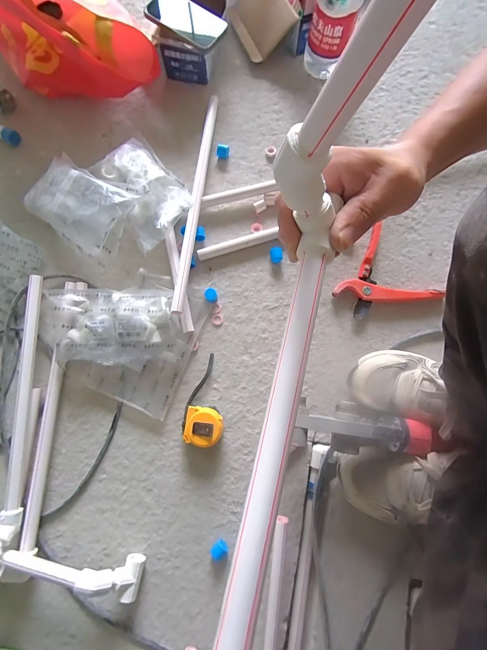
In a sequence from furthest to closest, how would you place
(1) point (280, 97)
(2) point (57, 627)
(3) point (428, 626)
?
(1) point (280, 97) → (2) point (57, 627) → (3) point (428, 626)

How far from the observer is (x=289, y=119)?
62.8 cm

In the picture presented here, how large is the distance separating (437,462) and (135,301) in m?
0.548

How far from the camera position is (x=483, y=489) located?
1.103 feet

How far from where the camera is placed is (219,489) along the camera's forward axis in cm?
50.4

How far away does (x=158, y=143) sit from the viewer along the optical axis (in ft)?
2.066

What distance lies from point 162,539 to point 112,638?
0.160m

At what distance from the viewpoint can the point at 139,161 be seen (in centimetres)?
55.8

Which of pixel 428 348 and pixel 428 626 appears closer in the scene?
pixel 428 626

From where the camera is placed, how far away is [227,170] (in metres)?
0.611

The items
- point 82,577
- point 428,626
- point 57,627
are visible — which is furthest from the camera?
point 57,627

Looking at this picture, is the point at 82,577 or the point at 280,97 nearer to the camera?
the point at 82,577

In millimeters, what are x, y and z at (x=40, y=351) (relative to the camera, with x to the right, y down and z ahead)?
(-384, 50, 552)

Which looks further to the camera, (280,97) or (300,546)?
(280,97)

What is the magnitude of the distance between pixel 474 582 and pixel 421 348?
39.3 cm

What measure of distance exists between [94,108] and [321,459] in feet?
2.820

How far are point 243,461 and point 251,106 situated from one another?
0.734 m

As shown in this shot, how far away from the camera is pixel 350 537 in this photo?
0.489 meters

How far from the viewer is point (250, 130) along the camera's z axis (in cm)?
63.1

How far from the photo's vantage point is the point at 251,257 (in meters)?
0.577

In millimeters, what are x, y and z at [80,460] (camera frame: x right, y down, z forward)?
(-286, 238, 511)

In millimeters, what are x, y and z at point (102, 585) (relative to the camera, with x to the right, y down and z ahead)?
(-205, 380, 426)

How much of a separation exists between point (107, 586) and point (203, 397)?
11.81 inches
